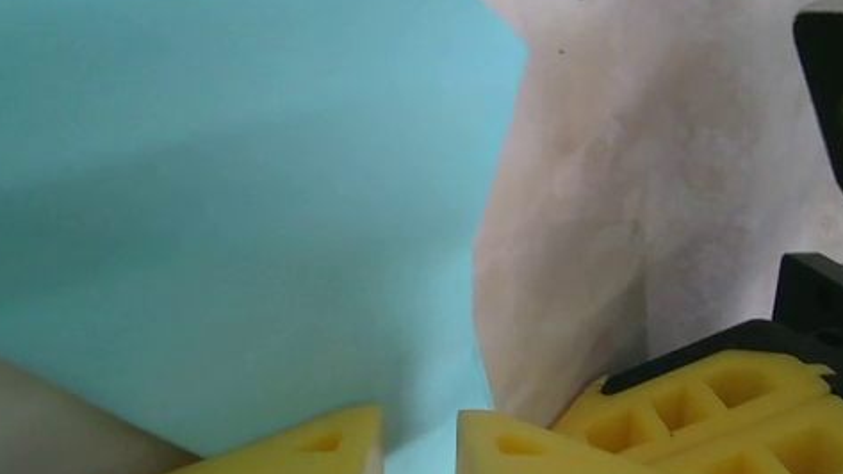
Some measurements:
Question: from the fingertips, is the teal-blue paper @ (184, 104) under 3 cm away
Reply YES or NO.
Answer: NO.

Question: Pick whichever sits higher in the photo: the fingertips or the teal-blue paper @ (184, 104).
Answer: The teal-blue paper @ (184, 104).

